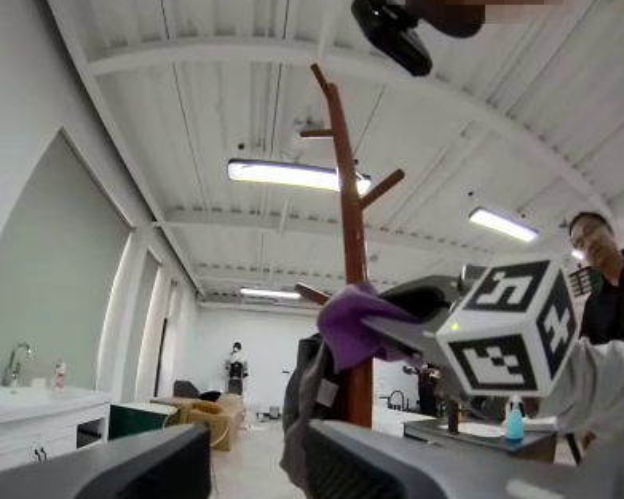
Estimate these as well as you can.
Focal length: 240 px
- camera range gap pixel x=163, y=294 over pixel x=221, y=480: 180cm
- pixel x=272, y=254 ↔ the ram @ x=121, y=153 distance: Not visible
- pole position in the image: x=348, y=238
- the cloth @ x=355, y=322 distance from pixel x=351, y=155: 31cm
